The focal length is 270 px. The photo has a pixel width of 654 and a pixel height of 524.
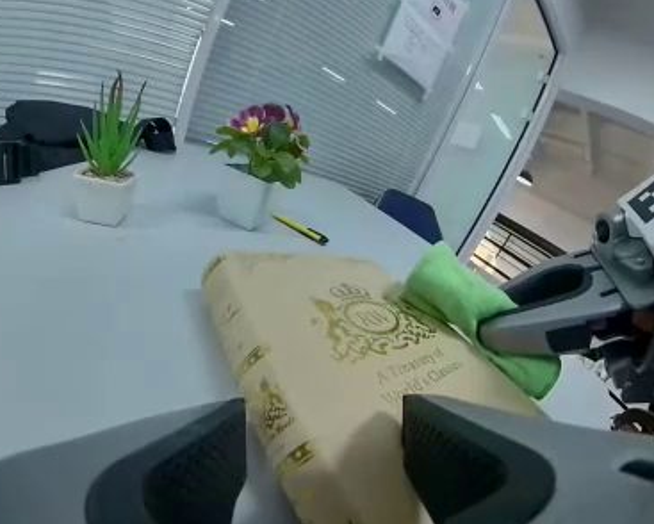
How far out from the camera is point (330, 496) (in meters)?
0.072

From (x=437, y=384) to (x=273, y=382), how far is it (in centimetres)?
9.0

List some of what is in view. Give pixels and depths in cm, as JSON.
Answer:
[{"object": "cover", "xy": [359, 352], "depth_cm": 13.7}, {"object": "cloth", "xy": [458, 291], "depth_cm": 18.0}]

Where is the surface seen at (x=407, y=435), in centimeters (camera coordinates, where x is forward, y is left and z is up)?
(9.4, -3.3, -6.9)

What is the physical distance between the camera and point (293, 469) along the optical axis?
3.25 inches

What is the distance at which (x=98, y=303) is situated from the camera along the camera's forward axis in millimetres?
138

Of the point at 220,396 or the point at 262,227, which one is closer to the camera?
the point at 220,396

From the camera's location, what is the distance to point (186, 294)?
7.21 inches

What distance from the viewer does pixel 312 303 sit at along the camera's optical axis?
0.159 m

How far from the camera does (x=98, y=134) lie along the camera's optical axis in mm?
184

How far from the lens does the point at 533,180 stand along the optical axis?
9.946 feet

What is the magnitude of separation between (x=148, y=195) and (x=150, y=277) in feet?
0.596

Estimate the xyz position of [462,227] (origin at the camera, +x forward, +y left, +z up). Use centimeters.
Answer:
(188.1, -100.7, 26.2)

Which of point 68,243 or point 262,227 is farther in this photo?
point 262,227

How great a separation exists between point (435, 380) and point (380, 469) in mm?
68

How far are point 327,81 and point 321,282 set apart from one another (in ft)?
2.834

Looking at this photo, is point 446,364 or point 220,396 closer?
point 220,396

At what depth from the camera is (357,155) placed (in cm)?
102.4
